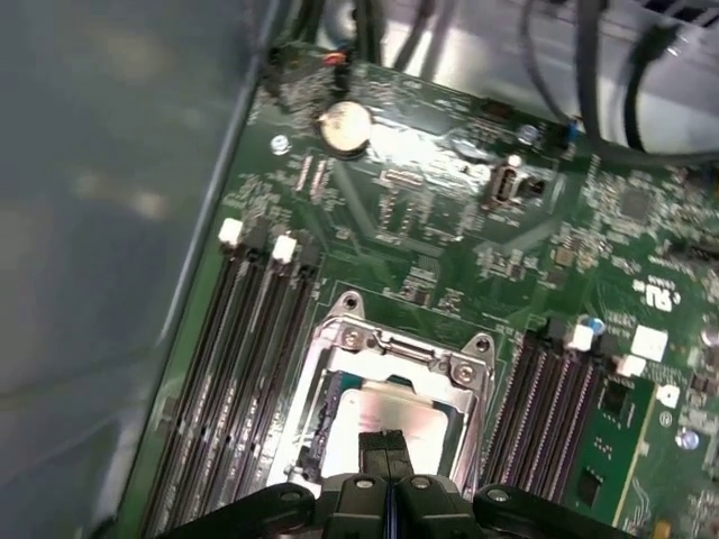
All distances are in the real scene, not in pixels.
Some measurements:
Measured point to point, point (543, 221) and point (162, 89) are 0.146 m apart.
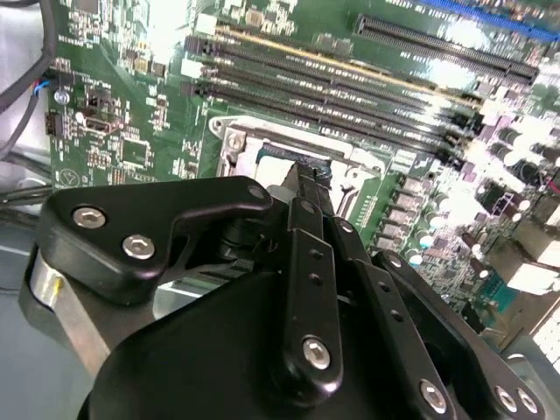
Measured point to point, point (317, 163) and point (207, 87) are 0.071 m apart.
